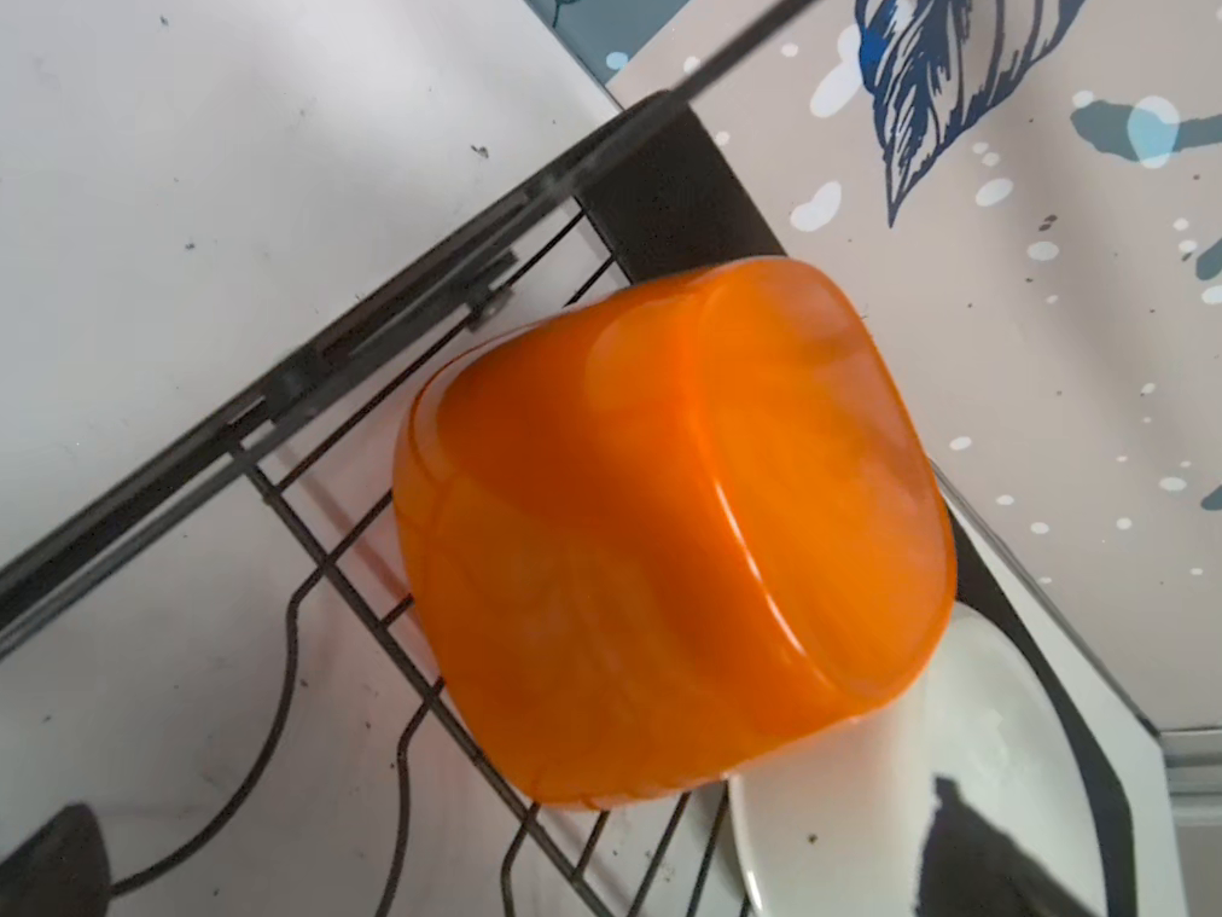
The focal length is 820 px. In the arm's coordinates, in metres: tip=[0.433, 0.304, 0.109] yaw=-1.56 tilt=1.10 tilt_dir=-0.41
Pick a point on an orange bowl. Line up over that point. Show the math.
Orange bowl: at (679, 549)
Going straight down, the gripper lands at: (207, 841)
Error right in the image ≈ 0.042 m
Error up in the image ≈ 0.042 m
Image right, in the arm's axes = (cos(yaw), sin(yaw)) = (cos(-1.56), sin(-1.56)) = (0.011, -1.000)
Image up, in the arm's axes = (-sin(yaw), cos(yaw)) = (1.000, 0.011)
Move = error right * image right + error up * image up = 0.042 * (0.011, -1.000) + 0.042 * (1.000, 0.011) = (0.042, -0.042) m
Goal = tip + move = (0.433, 0.304) + (0.042, -0.042) = (0.475, 0.262) m
Distance to move = sqrt(0.042^2 + (-0.042)^2) = 0.059 m
Lined up to begin with (within 0.02 m)? 0.059 >= 0.02, so no
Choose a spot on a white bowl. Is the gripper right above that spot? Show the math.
White bowl: at (831, 805)
Going straight down, the gripper lands at: (207, 841)
Error right in the image ≈ 0.130 m
Error up in the image ≈ 0.006 m
Image right, in the arm's axes = (cos(yaw), sin(yaw)) = (cos(-1.56), sin(-1.56)) = (0.011, -1.000)
Image up, in the arm's axes = (-sin(yaw), cos(yaw)) = (1.000, 0.011)
Move = error right * image right + error up * image up = 0.130 * (0.011, -1.000) + 0.006 * (1.000, 0.011) = (0.007, -0.130) m
Goal = tip + move = (0.433, 0.304) + (0.007, -0.130) = (0.440, 0.174) m
Distance to move = sqrt(0.007^2 + (-0.130)^2) = 0.130 m
Lined up (within 0.02 m)? 0.130 >= 0.02, so no
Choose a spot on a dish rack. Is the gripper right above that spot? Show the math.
Dish rack: at (638, 865)
Going straight down, the gripper lands at: (207, 841)
Error right in the image ≈ 0.111 m
Error up in the image ≈ -0.006 m
Image right, in the arm's axes = (cos(yaw), sin(yaw)) = (cos(-1.56), sin(-1.56)) = (0.011, -1.000)
Image up, in the arm's axes = (-sin(yaw), cos(yaw)) = (1.000, 0.011)
Move = error right * image right + error up * image up = 0.111 * (0.011, -1.000) + (-0.006) * (1.000, 0.011) = (-0.005, -0.111) m
Goal = tip + move = (0.433, 0.304) + (-0.005, -0.111) = (0.428, 0.193) m
Distance to move = sqrt((-0.005)^2 + (-0.111)^2) = 0.111 m
Lined up (within 0.02 m)? 0.111 >= 0.02, so no
